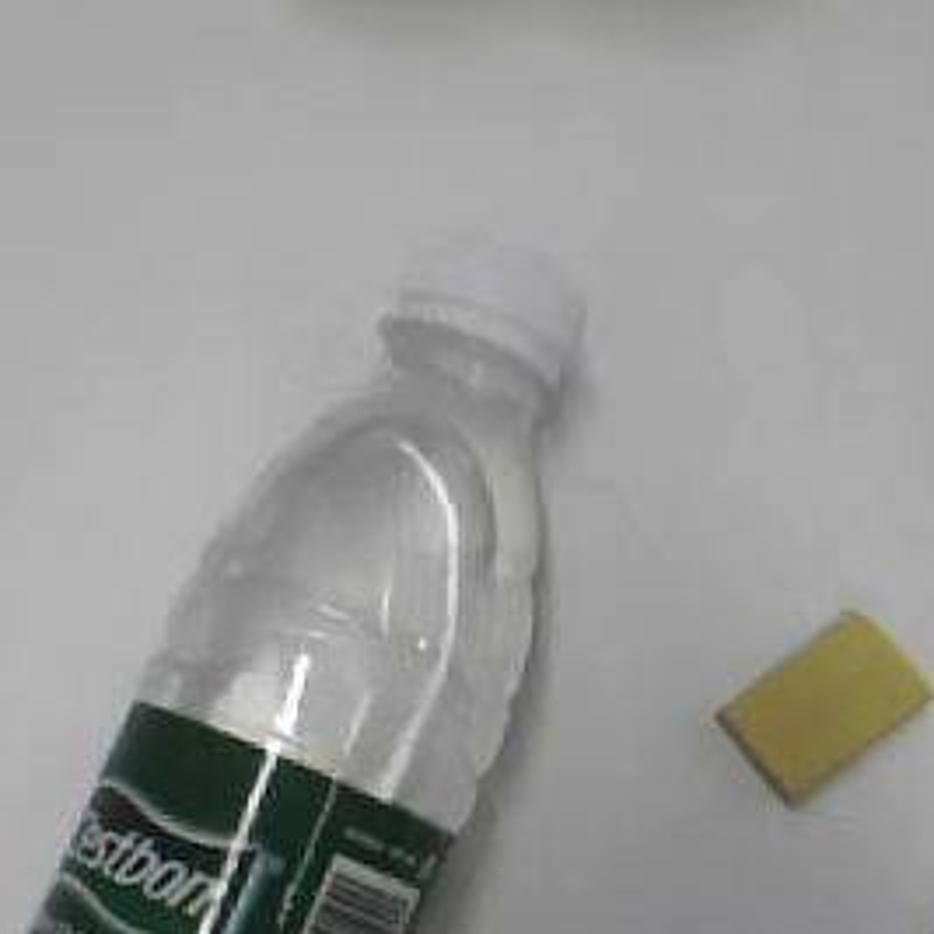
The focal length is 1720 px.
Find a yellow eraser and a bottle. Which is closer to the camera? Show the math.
Yellow eraser: pixel (848, 687), depth ≈ 30.4 cm
Bottle: pixel (316, 722), depth ≈ 26.3 cm
Comparison: 26.3 < 30.4
Closer: bottle
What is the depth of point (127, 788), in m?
0.268
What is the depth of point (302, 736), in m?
0.262
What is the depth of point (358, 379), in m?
0.327
